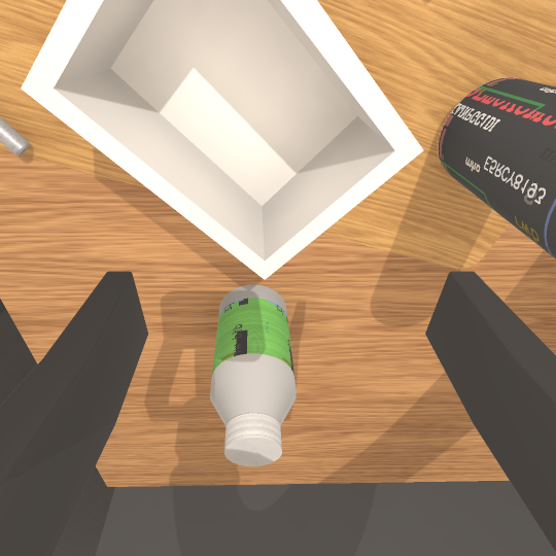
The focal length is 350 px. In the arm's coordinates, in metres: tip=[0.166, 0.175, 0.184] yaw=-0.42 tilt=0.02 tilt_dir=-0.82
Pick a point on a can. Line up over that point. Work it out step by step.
Can: pixel (552, 173)
Going straight down, the gripper lands at: (270, 157)
Gap right in the image ≈ 0.093 m
Gap up in the image ≈ 0.021 m (as if seen from straight overhead; perspective puts the point's pixel below the landing spot)
Image right, in the arm's axes = (cos(yaw), sin(yaw)) = (cos(-0.42), sin(-0.42)) = (0.913, -0.408)
Image up, in the arm's axes = (-sin(yaw), cos(yaw)) = (0.408, 0.913)
Move = gap right · image right + gap up · image up = 0.093 · (0.913, -0.408) + 0.021 · (0.408, 0.913) = (0.093, -0.019) m
Target = tip + move = (0.166, 0.175) + (0.093, -0.019) = (0.259, 0.156) m
Length of the move = √(0.093² + (-0.019)²) = 0.095 m
Lined up before moving (within 0.02 m)? 0.095 ≥ 0.02, so no
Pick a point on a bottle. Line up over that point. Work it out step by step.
Bottle: pixel (252, 374)
Going straight down, the gripper lands at: (270, 157)
Gap right in the image ≈ -0.010 m
Gap up in the image ≈ -0.094 m
Image right, in the arm's axes = (cos(yaw), sin(yaw)) = (cos(-0.42), sin(-0.42)) = (0.913, -0.408)
Image up, in the arm's axes = (-sin(yaw), cos(yaw)) = (0.408, 0.913)
Move = gap right · image right + gap up · image up = -0.010 · (0.913, -0.408) + (-0.094) · (0.408, 0.913) = (-0.047, -0.082) m
Target = tip + move = (0.166, 0.175) + (-0.047, -0.082) = (0.119, 0.093) m
Length of the move = √((-0.047)² + (-0.082)²) = 0.095 m
Lined up before moving (within 0.02 m)? 0.095 ≥ 0.02, so no
